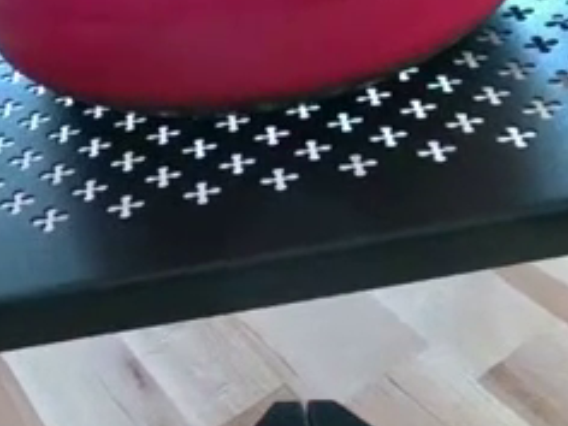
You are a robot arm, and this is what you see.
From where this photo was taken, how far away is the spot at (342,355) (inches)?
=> Roughly 11.6 inches.
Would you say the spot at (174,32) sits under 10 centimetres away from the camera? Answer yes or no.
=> No.
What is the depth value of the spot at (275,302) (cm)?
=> Roughly 14.8 centimetres.
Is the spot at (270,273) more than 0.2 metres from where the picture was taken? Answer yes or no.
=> No.
